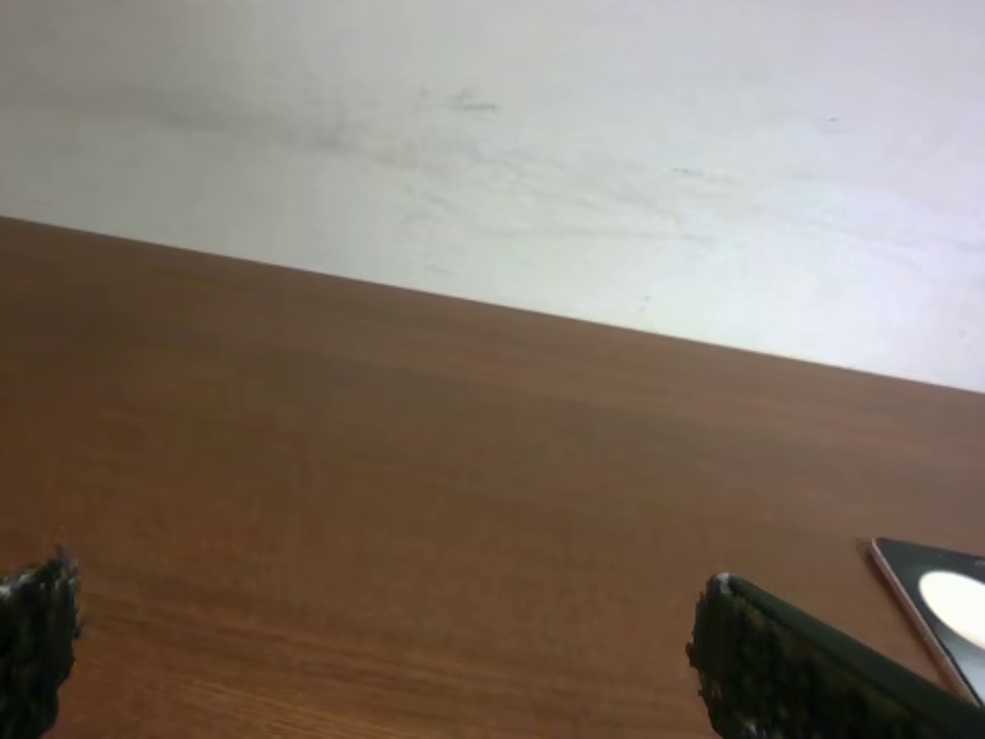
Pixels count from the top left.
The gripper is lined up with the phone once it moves 11.8 inches right and 7.6 inches down.
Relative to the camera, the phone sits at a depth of 13.3 inches.
